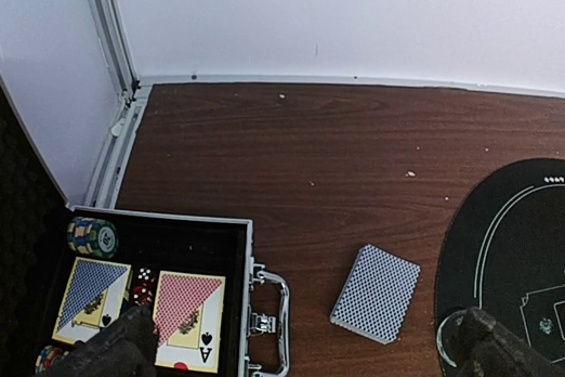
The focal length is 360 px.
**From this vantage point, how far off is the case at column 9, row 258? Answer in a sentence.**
The case has a depth from the camera of 24.1 cm.

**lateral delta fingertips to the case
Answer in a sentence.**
Centering the tool tip on the case calls for a sideways translation of 26.1 cm to the left.

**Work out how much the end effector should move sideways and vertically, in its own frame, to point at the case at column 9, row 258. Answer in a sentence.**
The sideways and vertical offset from the gripper's axis to the case at column 9, row 258 is 26.1 cm to the left and 10.4 cm down.

